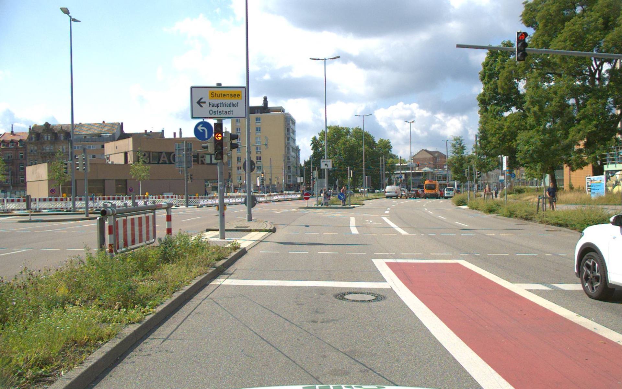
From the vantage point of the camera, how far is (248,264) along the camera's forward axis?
36.0ft

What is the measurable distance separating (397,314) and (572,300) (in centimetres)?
276

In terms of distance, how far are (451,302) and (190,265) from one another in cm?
425

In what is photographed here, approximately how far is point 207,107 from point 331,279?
8.72m

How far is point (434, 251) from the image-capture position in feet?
43.5

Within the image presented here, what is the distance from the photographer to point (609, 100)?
43148 mm

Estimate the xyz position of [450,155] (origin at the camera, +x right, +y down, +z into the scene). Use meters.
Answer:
(14.22, -3.62, 55.30)

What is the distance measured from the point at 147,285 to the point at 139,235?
369cm

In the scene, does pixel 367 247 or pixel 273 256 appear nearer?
pixel 273 256

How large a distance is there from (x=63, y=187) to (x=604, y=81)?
53529 millimetres

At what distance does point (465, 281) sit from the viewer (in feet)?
29.1

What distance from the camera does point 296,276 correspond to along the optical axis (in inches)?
364

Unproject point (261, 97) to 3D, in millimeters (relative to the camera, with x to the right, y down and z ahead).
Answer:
(-1676, -2773, 16132)

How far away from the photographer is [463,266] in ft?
35.1

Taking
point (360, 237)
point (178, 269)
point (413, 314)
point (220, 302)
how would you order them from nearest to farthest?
point (413, 314) < point (220, 302) < point (178, 269) < point (360, 237)

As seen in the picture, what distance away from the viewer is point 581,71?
52.4 metres

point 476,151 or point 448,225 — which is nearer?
point 448,225

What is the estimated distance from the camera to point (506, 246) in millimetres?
14461

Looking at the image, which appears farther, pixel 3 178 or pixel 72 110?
pixel 3 178

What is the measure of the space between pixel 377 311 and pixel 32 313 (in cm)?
388

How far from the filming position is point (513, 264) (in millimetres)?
10877

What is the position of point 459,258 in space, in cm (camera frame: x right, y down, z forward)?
(325, 145, 1187)

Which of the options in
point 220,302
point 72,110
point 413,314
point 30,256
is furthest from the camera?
point 72,110
